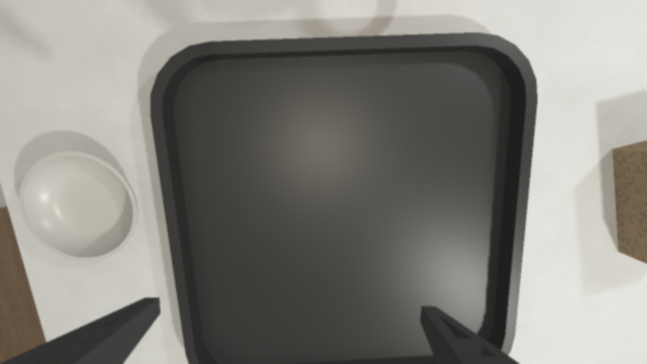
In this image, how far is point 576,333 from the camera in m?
0.27

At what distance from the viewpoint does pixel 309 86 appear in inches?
8.49

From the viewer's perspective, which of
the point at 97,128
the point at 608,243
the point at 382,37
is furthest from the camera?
the point at 608,243

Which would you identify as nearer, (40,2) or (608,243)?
(40,2)

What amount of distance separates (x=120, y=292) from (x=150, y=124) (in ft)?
0.46

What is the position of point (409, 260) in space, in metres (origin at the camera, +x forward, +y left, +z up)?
(0.244, -0.070, -0.064)

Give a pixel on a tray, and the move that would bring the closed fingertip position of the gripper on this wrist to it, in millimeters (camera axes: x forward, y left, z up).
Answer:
(344, 193), offset (129, -27, 35)

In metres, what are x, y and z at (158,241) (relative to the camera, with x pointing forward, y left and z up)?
(0.238, 0.131, -0.047)

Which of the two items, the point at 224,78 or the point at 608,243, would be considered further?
the point at 608,243

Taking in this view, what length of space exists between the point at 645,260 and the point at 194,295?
1.149 ft

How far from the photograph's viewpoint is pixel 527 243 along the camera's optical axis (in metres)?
0.25

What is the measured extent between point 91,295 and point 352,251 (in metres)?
0.22

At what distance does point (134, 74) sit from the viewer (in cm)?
21.3

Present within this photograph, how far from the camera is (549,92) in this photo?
22.5 cm

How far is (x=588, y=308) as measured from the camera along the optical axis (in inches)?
10.29

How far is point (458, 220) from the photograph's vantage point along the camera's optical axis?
0.24 meters

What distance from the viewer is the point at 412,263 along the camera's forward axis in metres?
0.24

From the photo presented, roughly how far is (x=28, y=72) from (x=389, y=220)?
282 mm
